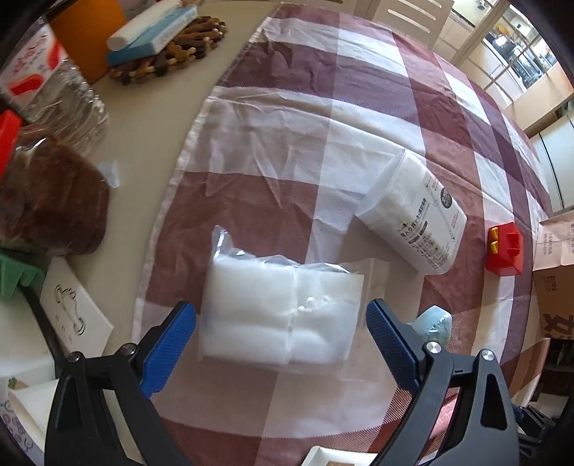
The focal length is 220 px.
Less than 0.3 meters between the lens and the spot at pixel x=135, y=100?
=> Yes
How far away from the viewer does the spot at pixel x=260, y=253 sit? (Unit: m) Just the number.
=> 0.147
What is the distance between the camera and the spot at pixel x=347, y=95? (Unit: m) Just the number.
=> 0.181
